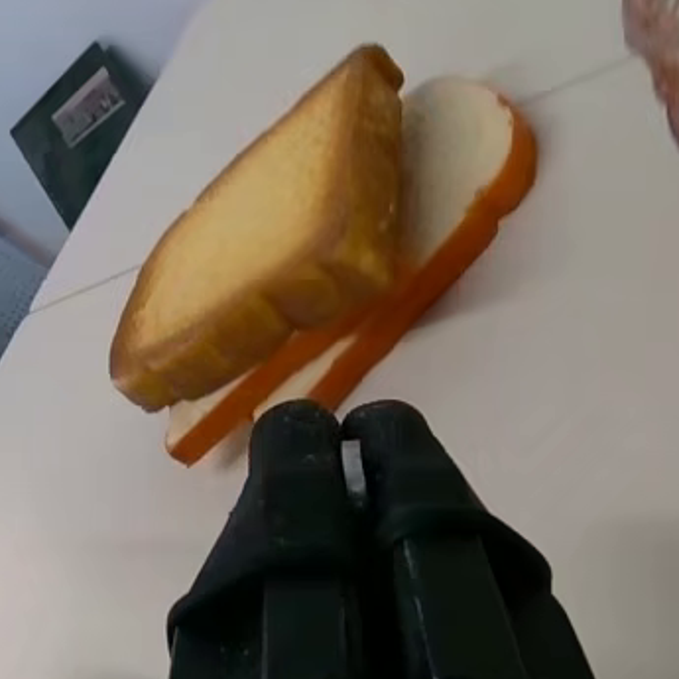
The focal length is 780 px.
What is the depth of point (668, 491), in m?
0.154
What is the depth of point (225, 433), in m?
0.271
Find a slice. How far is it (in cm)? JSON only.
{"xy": [288, 245], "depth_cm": 23.4}
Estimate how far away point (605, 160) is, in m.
0.217
